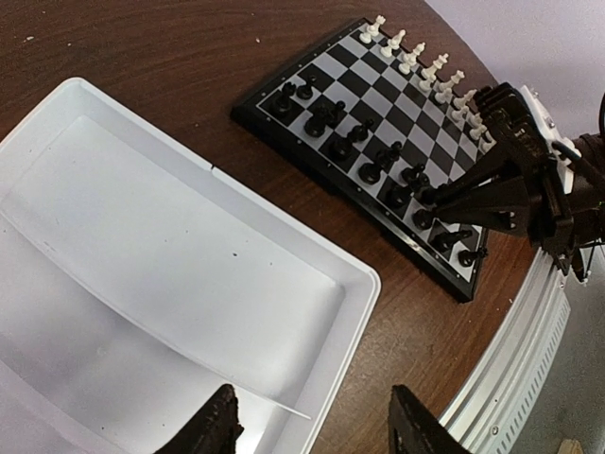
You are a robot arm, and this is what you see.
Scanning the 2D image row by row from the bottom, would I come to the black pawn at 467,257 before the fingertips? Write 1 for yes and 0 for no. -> 0.
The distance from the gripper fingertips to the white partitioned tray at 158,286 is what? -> The fingertips are 139mm from the white partitioned tray at 158,286.
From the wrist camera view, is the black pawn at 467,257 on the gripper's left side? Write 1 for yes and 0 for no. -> 0
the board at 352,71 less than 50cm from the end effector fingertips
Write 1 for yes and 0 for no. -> 1
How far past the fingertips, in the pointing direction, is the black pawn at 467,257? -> Something like 191mm.
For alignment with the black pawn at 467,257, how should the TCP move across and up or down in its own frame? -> The alignment correction needed for the black pawn at 467,257 in the gripper's own frame is 151mm to the right and 51mm down.
